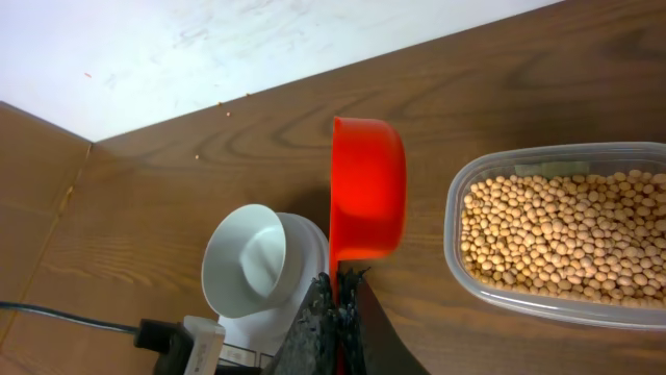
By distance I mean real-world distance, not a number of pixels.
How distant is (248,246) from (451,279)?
23.4 centimetres

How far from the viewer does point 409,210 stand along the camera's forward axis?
1.210ft

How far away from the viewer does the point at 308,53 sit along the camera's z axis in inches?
19.57

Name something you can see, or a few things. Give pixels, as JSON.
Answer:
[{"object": "glossy red plastic scoop", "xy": [366, 188]}]

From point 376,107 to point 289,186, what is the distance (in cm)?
16.0

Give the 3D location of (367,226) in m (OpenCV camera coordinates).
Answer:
(0.010, 0.011, 0.093)

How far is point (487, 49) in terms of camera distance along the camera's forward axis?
15.59 inches

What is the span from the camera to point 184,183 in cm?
62.1

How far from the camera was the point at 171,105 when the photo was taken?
0.685 metres

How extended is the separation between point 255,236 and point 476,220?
0.828ft

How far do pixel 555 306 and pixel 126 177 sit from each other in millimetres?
817

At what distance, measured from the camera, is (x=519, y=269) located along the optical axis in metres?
0.244

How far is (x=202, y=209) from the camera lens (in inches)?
22.12

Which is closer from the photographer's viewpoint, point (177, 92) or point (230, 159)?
point (230, 159)

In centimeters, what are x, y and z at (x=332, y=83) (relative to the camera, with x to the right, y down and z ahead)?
(0.4, -15.4, 51.1)

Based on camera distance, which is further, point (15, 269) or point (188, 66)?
point (15, 269)

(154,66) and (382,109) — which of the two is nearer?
(382,109)

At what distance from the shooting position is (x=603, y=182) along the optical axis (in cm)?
24.3
